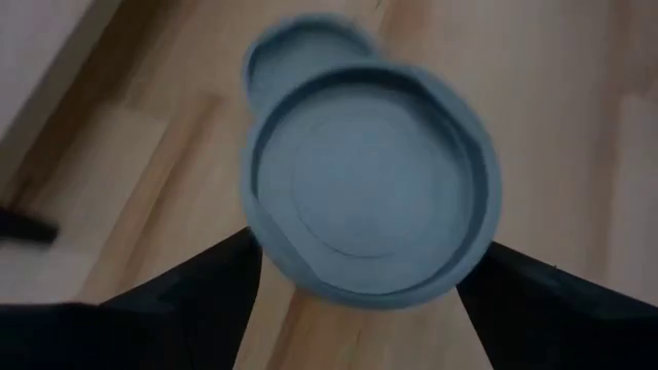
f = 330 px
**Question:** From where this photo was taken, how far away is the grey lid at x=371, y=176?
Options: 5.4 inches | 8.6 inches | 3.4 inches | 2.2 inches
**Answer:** 3.4 inches

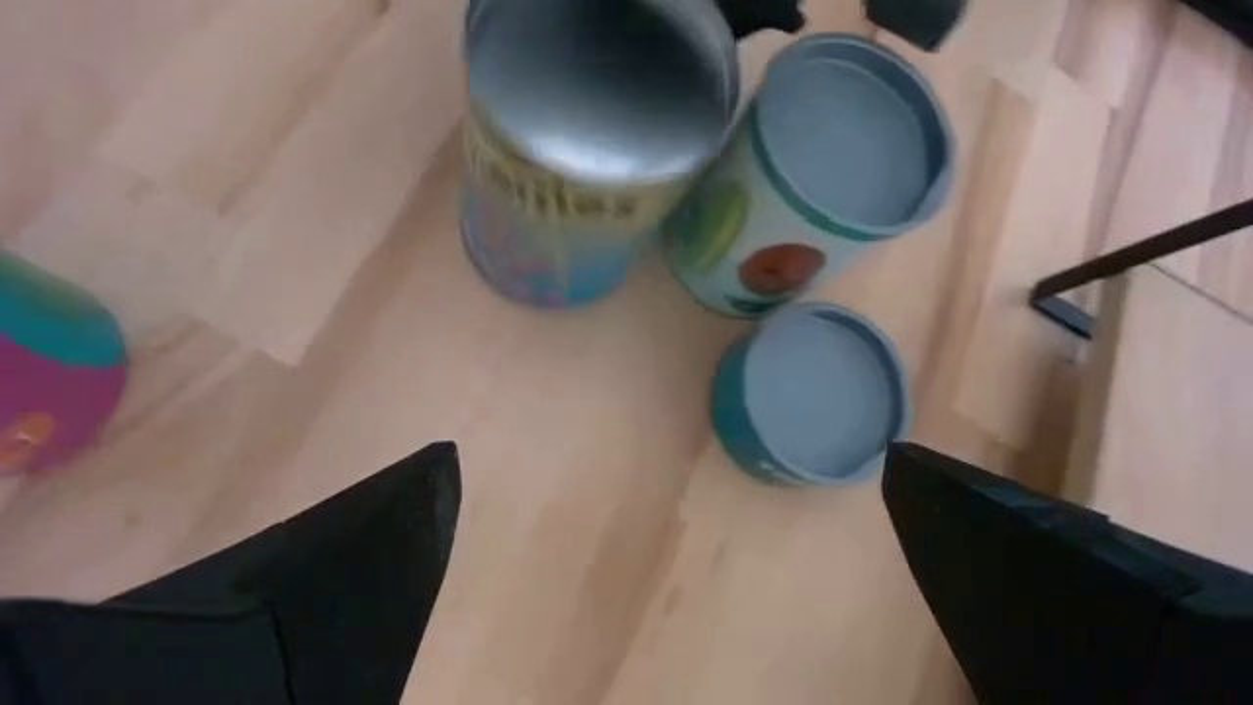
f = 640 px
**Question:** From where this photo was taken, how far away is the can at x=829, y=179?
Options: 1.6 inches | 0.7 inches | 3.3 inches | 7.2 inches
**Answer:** 7.2 inches

